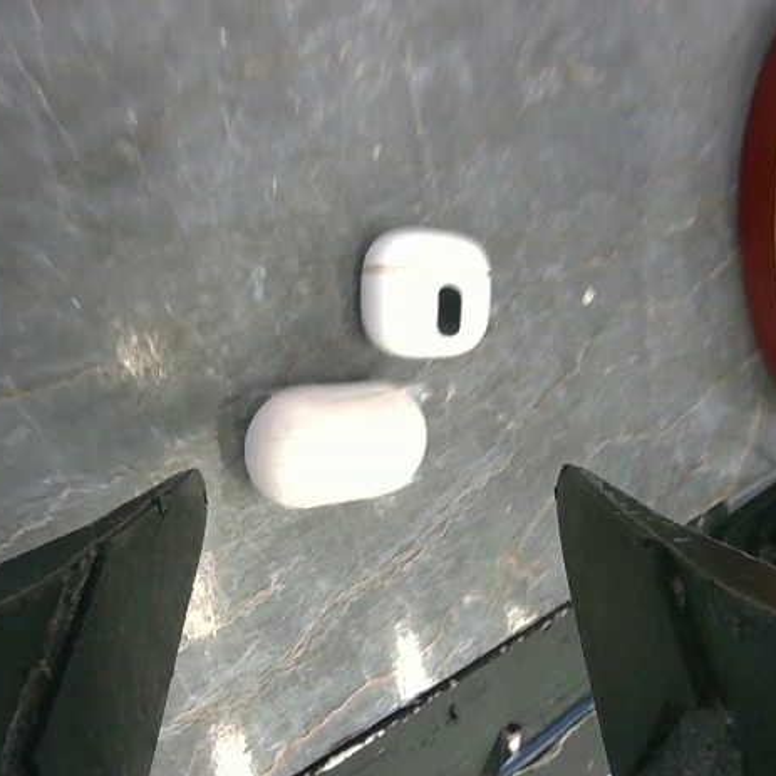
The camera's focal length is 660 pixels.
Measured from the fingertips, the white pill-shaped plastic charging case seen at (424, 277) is 9.9 cm away.
